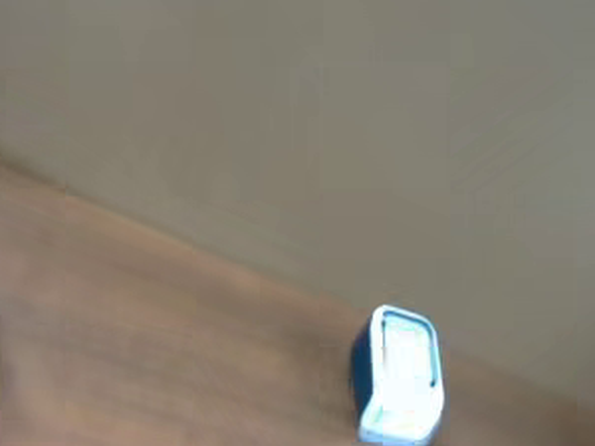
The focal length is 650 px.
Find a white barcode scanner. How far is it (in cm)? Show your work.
Location: (395, 365)
Edges: (352, 378), (441, 378)
Size in the image = 441 − 352 = 89 px
Real size ≈ 9.9 cm
Distance from the camera = focal length × real size ÷ size in the image = 650 × 9.9 ÷ 89 = 72.3 cm
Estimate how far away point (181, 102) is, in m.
0.753
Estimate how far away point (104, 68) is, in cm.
73.5
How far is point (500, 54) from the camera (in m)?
0.725
